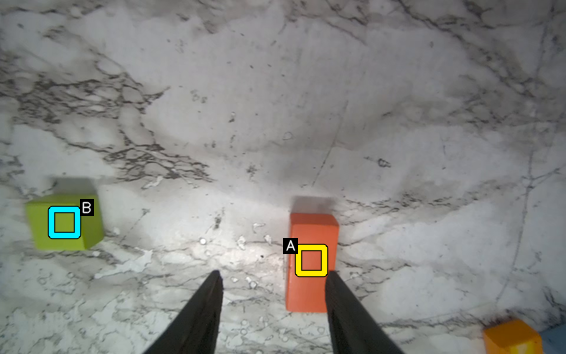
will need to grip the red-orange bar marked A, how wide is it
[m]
0.029
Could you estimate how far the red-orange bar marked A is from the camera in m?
0.124
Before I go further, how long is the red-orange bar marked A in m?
0.061
